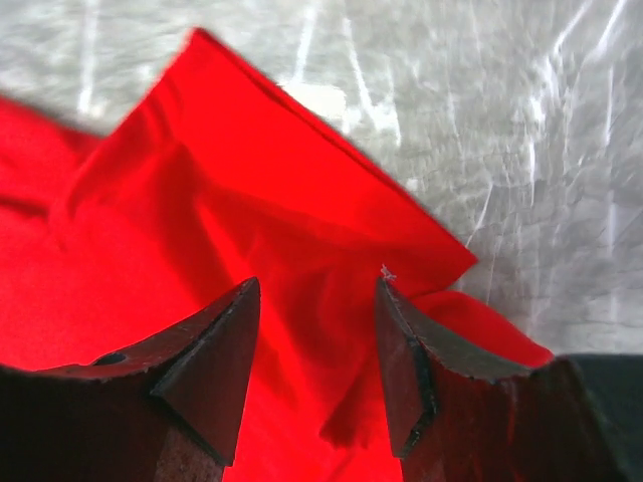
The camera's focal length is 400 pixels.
the red fabric located at [222, 185] sideways distance from gripper = Left: 4.7 cm
the red fabric located at [222, 185] offset from fingertips along pointing direction = 6.0 cm
